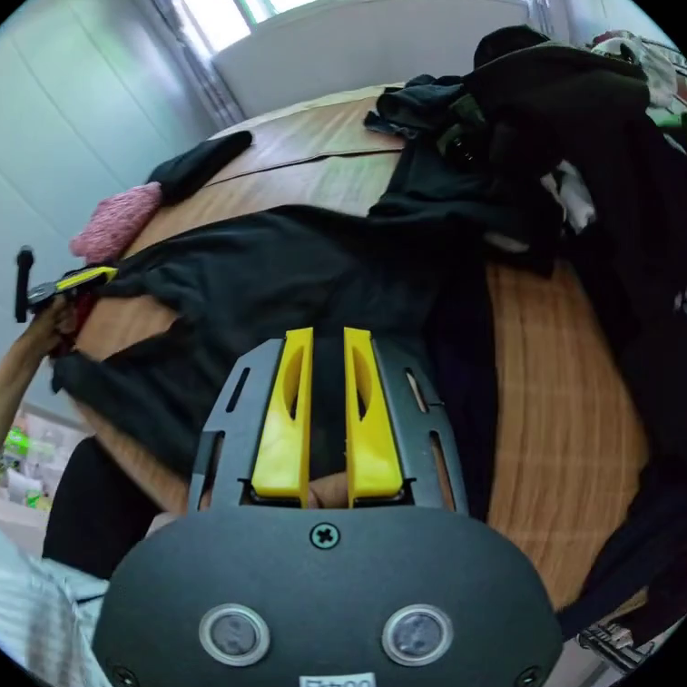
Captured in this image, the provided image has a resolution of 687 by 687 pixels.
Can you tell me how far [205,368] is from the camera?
0.956 ft

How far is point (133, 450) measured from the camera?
284 millimetres

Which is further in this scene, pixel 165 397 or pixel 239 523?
pixel 165 397

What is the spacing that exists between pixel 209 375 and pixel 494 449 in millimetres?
319

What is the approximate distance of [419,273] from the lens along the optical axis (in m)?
0.29

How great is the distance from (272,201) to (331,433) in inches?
18.53

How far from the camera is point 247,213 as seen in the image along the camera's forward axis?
47.6 cm

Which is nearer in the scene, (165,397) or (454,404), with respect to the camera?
(454,404)

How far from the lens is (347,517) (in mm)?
47

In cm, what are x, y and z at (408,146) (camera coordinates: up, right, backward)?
(41.2, 14.2, -43.1)

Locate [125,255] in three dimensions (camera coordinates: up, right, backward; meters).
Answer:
(0.310, -0.756, -0.650)

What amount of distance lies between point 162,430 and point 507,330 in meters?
0.44

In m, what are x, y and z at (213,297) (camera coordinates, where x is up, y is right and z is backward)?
(0.072, -0.201, -0.358)

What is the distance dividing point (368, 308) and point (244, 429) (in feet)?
0.74

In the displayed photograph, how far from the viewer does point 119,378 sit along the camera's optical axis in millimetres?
345

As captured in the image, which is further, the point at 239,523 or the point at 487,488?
the point at 487,488

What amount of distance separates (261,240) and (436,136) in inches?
15.72

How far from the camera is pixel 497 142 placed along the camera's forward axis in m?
0.21

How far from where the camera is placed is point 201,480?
0.194 ft

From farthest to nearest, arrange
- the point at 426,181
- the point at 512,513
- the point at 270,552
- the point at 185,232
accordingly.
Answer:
the point at 185,232 → the point at 426,181 → the point at 512,513 → the point at 270,552

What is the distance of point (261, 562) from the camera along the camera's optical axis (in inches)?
1.50

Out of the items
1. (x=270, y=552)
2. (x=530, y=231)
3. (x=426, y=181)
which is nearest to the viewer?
(x=270, y=552)

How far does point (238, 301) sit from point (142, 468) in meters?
0.28
